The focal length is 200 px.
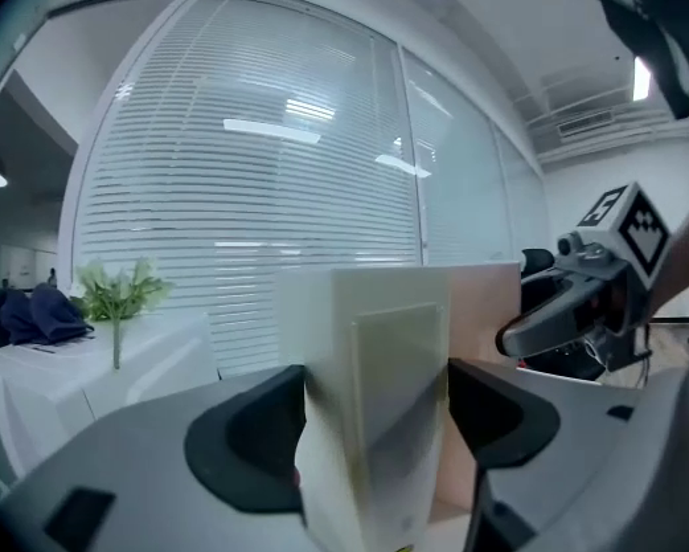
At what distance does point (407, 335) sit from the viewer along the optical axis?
0.07 meters

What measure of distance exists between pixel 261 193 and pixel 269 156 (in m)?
0.12

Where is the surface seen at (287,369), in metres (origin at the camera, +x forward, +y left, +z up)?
(0.079, 0.024, -0.039)

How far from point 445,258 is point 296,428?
86.2 centimetres

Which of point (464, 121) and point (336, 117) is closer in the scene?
point (336, 117)

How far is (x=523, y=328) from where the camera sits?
0.10 m

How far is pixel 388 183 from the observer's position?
0.68m

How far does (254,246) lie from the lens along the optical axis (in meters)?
0.50

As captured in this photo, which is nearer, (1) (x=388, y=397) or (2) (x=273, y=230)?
(1) (x=388, y=397)

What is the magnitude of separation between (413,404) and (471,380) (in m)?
0.03

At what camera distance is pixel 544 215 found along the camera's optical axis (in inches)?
74.37

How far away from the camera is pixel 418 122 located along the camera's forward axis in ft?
2.45

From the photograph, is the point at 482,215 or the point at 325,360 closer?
the point at 325,360

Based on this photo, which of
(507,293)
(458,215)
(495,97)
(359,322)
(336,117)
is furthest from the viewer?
(495,97)

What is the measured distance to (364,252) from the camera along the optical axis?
0.64 meters

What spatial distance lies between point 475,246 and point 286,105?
106.2 centimetres

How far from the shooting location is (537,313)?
10.4cm

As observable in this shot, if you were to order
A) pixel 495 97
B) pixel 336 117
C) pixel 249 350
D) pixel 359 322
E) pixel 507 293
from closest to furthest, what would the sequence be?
pixel 359 322, pixel 507 293, pixel 249 350, pixel 336 117, pixel 495 97

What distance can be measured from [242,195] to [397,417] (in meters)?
0.57

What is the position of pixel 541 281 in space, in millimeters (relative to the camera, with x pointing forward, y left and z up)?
(146, -199, -9)

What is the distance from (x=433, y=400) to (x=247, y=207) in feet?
1.84

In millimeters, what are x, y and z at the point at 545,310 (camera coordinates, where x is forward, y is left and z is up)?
(100, -141, -28)

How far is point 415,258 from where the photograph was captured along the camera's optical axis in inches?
28.91
